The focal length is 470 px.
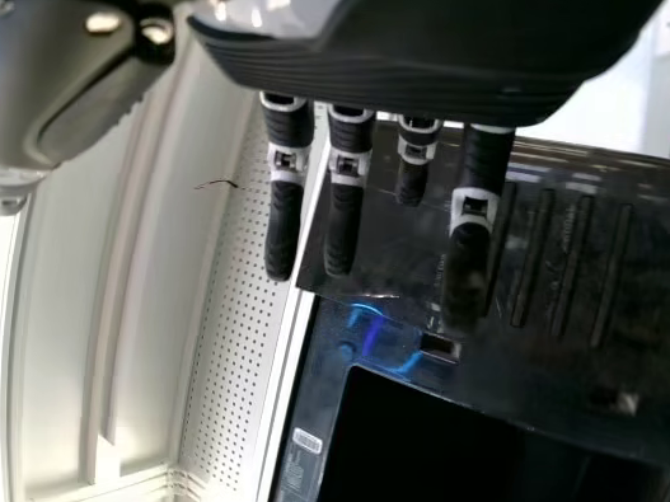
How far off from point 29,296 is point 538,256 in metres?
0.85

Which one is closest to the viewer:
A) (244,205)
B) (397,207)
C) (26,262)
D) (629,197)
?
(629,197)

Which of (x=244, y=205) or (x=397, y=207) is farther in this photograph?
(x=244, y=205)

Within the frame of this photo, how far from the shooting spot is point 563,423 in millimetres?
198

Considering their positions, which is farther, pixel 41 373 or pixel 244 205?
pixel 244 205

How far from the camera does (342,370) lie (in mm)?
273

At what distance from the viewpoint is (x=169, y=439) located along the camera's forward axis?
1128mm

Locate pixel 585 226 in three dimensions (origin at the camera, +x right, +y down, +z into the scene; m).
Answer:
(0.108, -0.009, 0.182)

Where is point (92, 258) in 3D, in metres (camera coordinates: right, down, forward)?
(-0.491, 0.024, 0.871)

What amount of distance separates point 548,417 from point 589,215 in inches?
3.92

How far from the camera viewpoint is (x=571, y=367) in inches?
7.12

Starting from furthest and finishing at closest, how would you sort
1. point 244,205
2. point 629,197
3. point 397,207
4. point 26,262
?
point 244,205 → point 26,262 → point 397,207 → point 629,197

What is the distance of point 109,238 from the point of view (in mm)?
904

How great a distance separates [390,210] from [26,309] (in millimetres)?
787

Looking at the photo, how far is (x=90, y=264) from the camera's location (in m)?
0.87

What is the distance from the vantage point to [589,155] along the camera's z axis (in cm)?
18.6

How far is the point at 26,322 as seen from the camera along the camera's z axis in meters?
0.74

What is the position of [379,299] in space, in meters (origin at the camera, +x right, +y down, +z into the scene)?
(0.022, 0.025, 0.235)

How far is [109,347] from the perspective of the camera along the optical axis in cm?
93.0

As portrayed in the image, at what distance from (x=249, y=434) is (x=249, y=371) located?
5.96 inches

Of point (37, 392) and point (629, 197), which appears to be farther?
point (37, 392)

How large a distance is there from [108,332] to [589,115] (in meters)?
1.04

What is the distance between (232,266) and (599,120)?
34.21 inches
